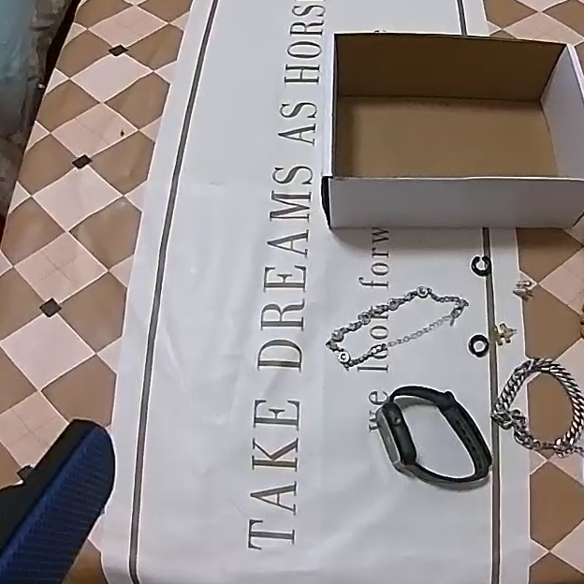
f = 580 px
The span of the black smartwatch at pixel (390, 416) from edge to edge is six centimetres.
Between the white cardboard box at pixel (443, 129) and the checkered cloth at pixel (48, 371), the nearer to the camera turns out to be the checkered cloth.
